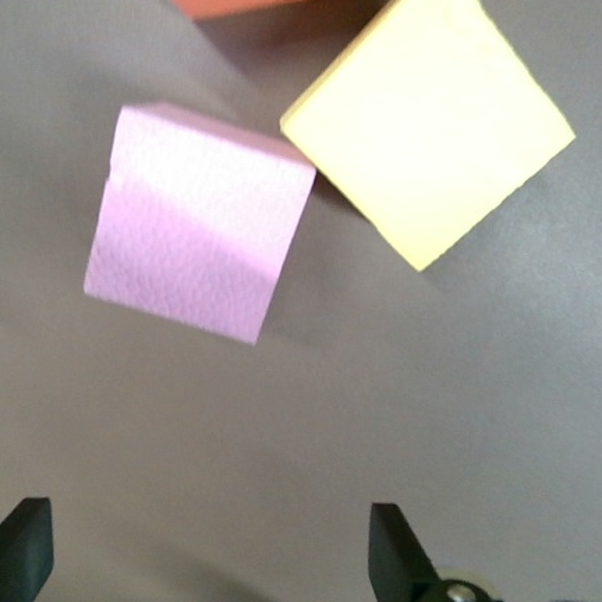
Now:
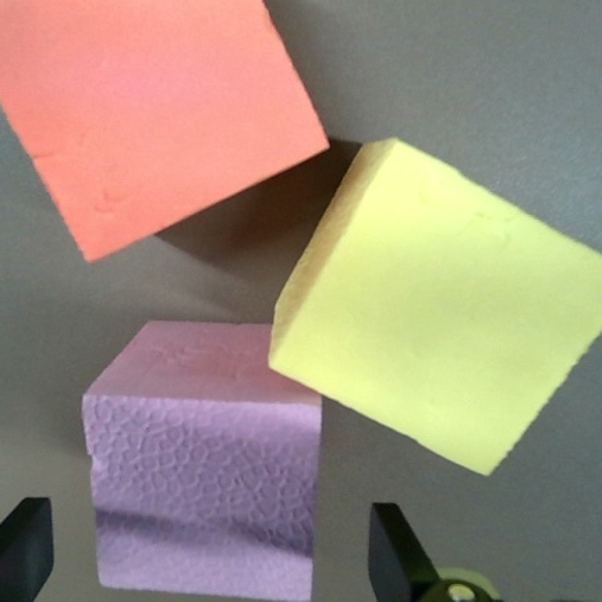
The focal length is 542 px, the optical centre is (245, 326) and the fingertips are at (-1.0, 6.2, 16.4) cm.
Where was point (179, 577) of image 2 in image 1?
[151, 297]
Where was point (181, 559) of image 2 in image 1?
[158, 280]
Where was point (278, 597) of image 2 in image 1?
[229, 332]
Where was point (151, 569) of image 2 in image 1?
[130, 284]
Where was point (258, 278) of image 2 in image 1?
[274, 91]
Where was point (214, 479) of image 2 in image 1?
[211, 214]
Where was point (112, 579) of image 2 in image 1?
[94, 287]
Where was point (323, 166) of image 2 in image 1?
[356, 11]
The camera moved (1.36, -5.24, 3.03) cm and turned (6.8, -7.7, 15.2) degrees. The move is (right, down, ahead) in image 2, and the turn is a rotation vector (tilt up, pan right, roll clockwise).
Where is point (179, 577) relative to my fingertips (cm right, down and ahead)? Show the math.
Match in image 1: (151, 297)
Lens distortion: small
With the camera's turn undone = (151, 297) rotated by (-6.8, 7.7, -15.2) degrees = (228, 377)
Disparity in y = 377 - 577 = -200 px
Pixels from centre = 377 - 326 = 51 px
Depth = (focal length · move down - pixels from centre · move ahead) / disparity = (542 · (-5.24) - 51 · 3.03) / (-200) = (-2840.08 - 154.53) / (-200) = -2994.61 / (-200) = 15.0 cm
Right of the camera = (x - centre x) · depth / focal length = (179 - 245) · 15.0 / 542 = -1.8 cm
Down from the camera = (y - centre y) · depth / focal length = (577 - 326) · 15.0 / 542 = 6.9 cm
Offset = (right, down, depth) - fingertips = (-1.8, 6.9, 15.0) - (-1.0, 6.2, 16.4) = (-0.8, 0.7, -1.4) cm
If I closed now, would that point be between the fingertips? yes
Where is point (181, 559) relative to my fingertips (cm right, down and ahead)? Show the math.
Match in image 1: (158, 280)
Lens distortion: small
With the camera's turn undone = (158, 280) rotated by (-6.8, 7.7, -15.2) degrees = (230, 358)
Disparity in y = 358 - 559 = -201 px
Pixels from centre = 358 - 326 = 32 px
Depth = (focal length · move down - pixels from centre · move ahead) / disparity = (542 · (-5.24) - 32 · 3.03) / (-201) = (-2840.08 - 96.96) / (-201) = -2937.04 / (-201) = 14.6 cm
Right of the camera = (x - centre x) · depth / focal length = (181 - 245) · 14.6 / 542 = -1.7 cm
Down from the camera = (y - centre y) · depth / focal length = (559 - 326) · 14.6 / 542 = 6.3 cm
Offset = (right, down, depth) - fingertips = (-1.7, 6.3, 14.6) - (-1.0, 6.2, 16.4) = (-0.7, 0.1, -1.8) cm
If I closed now, would that point be between the fingertips? yes
